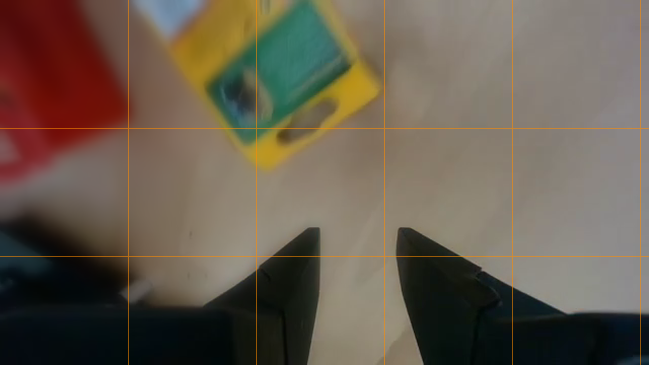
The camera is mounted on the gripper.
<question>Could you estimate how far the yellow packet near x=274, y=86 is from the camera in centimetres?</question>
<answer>13.9 centimeters.</answer>
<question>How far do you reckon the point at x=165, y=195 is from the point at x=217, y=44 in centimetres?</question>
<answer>9.4 centimeters.</answer>
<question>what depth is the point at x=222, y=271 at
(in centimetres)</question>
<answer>19.6 centimeters.</answer>
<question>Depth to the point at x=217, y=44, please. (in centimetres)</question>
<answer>13.8 centimeters.</answer>
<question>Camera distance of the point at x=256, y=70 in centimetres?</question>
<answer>13.8 centimeters.</answer>
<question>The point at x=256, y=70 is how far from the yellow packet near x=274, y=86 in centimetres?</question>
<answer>1.0 centimeters.</answer>
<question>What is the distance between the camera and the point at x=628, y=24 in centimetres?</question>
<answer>10.8 centimeters.</answer>
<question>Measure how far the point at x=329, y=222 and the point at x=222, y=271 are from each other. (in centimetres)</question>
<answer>7.8 centimeters.</answer>
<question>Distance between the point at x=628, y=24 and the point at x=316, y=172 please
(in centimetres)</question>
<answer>12.5 centimeters.</answer>
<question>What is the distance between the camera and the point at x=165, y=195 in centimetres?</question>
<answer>18.8 centimeters.</answer>
